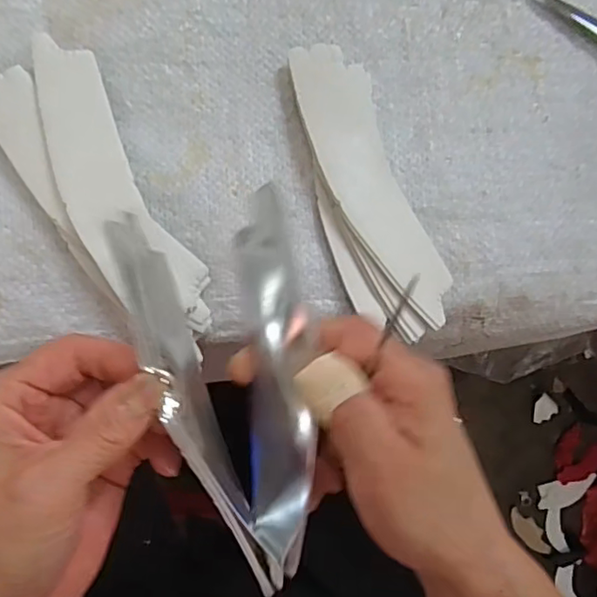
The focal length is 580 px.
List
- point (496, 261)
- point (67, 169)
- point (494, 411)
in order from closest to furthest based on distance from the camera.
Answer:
1. point (67, 169)
2. point (496, 261)
3. point (494, 411)

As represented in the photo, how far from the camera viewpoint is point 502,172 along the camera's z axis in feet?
1.118

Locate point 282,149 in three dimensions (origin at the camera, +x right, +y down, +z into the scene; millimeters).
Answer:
(-8, -76, 323)

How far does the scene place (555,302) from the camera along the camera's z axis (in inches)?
13.28

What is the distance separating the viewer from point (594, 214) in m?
0.345

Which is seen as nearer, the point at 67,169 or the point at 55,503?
the point at 55,503

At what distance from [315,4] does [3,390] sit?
10.31 inches

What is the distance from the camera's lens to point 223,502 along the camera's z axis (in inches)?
8.28

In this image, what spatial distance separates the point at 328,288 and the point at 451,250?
0.074 metres

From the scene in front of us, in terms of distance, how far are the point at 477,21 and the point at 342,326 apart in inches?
9.01

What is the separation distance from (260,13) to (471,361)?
0.736 meters

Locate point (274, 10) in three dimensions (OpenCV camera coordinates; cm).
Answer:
(-1.3, -15.0, 33.7)

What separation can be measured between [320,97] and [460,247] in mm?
109

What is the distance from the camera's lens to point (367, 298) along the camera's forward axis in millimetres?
307

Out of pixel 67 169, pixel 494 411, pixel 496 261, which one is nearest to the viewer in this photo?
pixel 67 169

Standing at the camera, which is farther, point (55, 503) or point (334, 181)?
point (334, 181)

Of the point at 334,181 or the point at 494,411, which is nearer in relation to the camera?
the point at 334,181

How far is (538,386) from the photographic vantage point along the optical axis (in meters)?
1.071

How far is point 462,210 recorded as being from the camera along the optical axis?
0.333 meters

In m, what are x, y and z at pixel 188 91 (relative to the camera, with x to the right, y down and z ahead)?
(-0.057, -0.104, 0.321)

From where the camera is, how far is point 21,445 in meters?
0.199

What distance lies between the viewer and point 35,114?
0.289 m

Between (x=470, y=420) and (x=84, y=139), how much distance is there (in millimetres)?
893
